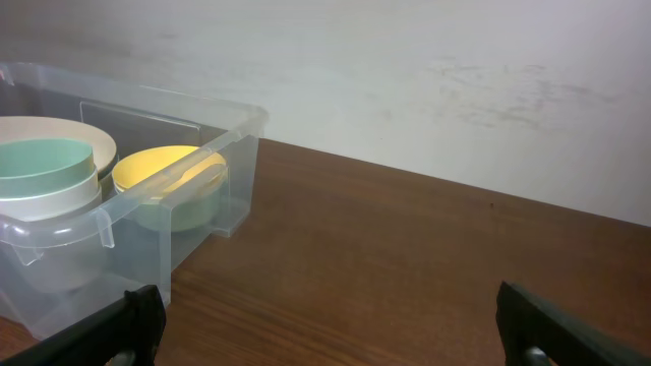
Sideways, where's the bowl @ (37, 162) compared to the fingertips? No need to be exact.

left: 236 mm

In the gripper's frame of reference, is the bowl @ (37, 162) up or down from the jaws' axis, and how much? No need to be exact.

down: 26 mm

